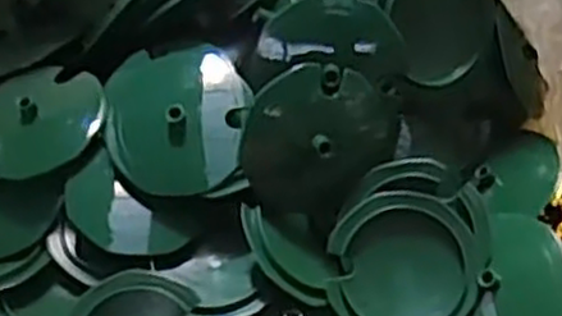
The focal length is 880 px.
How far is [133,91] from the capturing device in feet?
1.614

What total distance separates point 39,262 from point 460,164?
0.768ft

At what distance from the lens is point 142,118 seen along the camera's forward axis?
494mm

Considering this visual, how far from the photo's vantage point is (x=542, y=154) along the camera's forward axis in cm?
48.4

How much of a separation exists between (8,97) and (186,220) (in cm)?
12.8

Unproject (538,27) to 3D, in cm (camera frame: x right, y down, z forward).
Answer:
(14.0, -7.1, 47.3)

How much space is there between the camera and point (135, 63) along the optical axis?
49.3 cm

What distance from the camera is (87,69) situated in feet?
1.637

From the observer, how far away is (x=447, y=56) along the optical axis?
1.522 feet

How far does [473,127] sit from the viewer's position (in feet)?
1.634

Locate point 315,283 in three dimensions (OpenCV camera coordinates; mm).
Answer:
(17, 62, 440)

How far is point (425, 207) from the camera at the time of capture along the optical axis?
1.477ft

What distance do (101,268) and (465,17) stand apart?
231mm

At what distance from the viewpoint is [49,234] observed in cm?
47.3

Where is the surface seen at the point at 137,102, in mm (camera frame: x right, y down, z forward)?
(-79, -30, 493)
